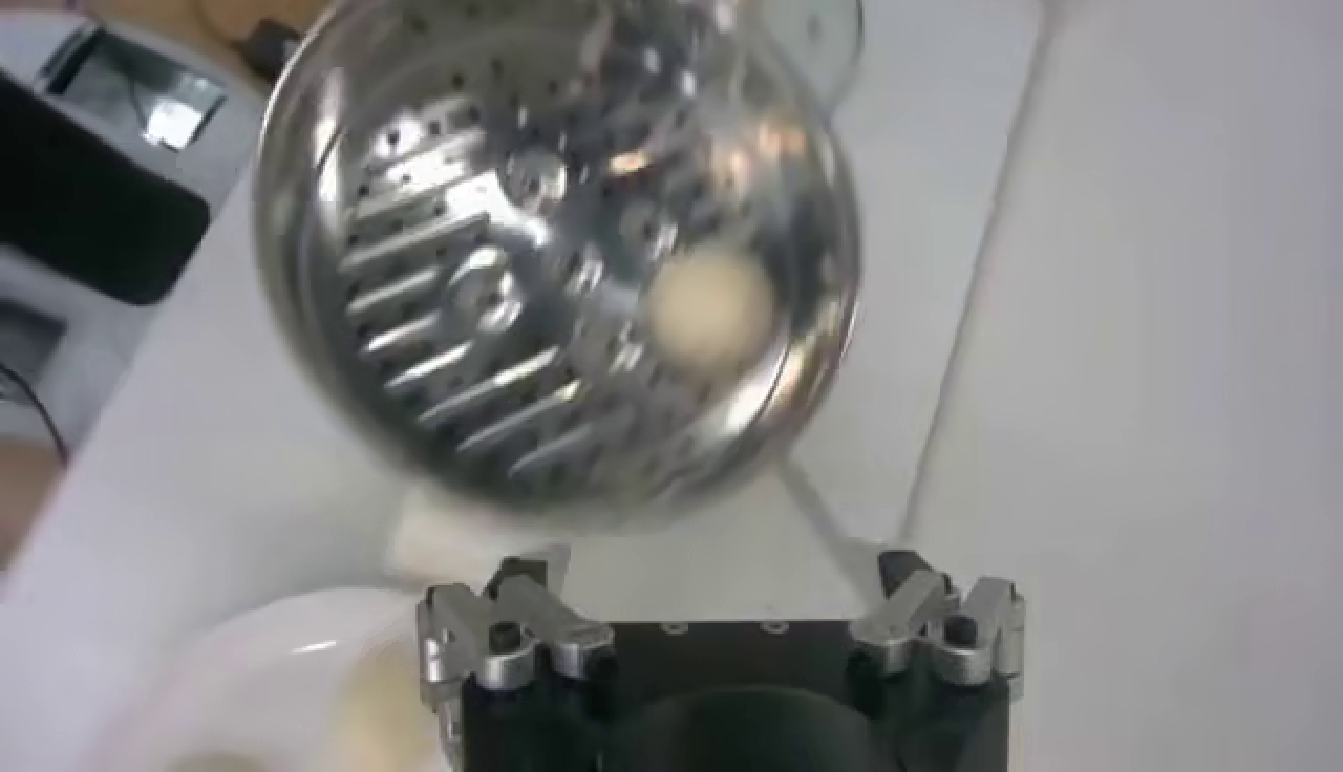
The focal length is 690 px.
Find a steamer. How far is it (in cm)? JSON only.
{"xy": [523, 252], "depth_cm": 39.8}
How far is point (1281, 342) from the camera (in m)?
0.762
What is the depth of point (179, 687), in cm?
43.3
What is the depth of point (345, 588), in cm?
46.4
